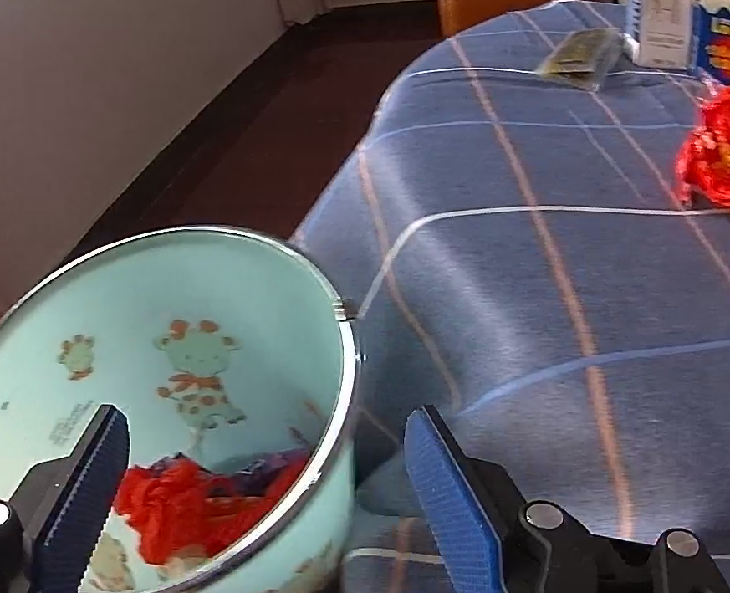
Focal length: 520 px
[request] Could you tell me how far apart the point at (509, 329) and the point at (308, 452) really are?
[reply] They're about 23.9 centimetres apart.
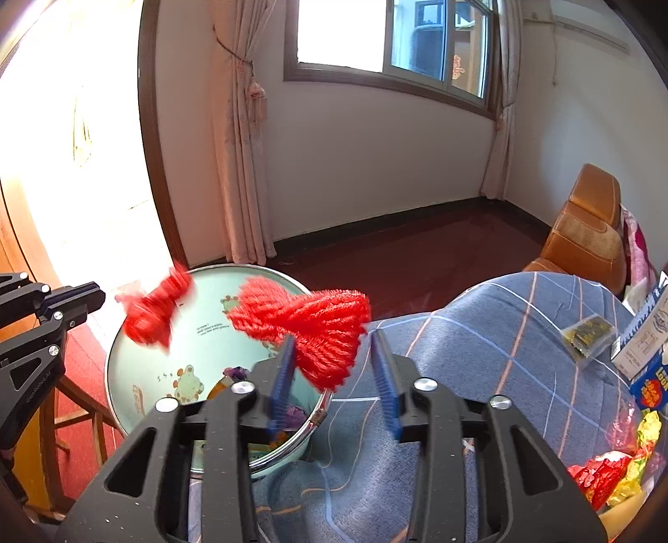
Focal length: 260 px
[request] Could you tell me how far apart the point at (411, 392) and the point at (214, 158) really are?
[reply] They're about 99.0 centimetres apart.
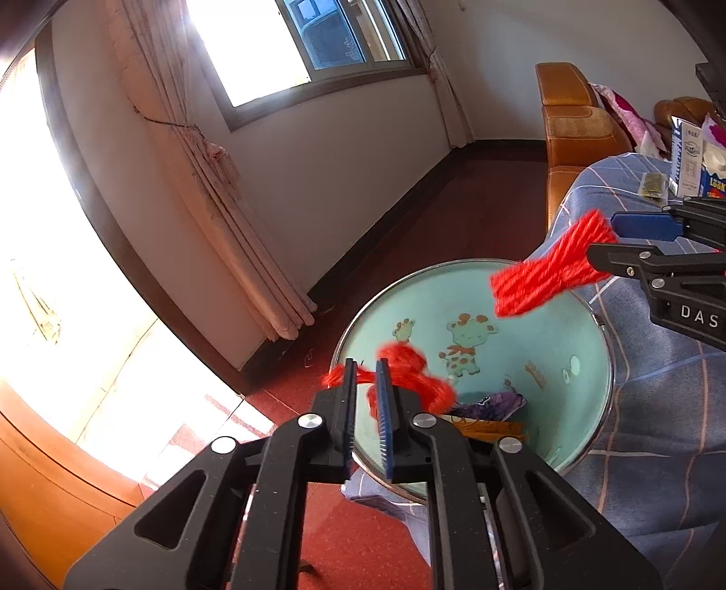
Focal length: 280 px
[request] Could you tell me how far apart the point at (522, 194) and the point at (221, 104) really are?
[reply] They're about 170.6 centimetres apart.
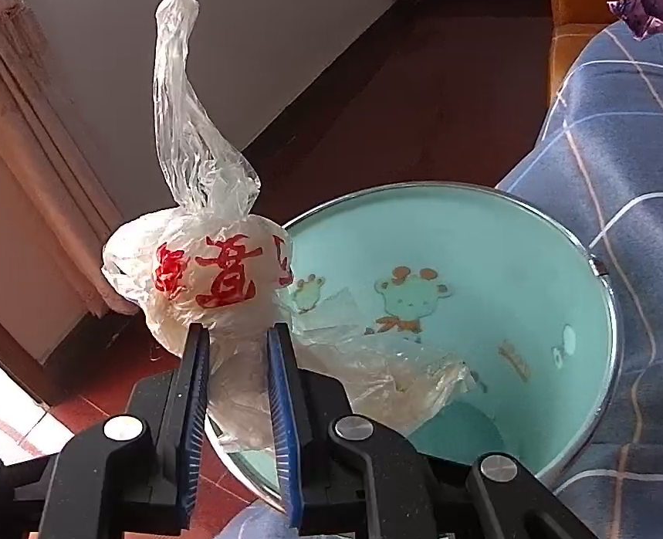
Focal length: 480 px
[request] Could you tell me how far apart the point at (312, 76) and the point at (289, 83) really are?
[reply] They're about 16.9 centimetres apart.
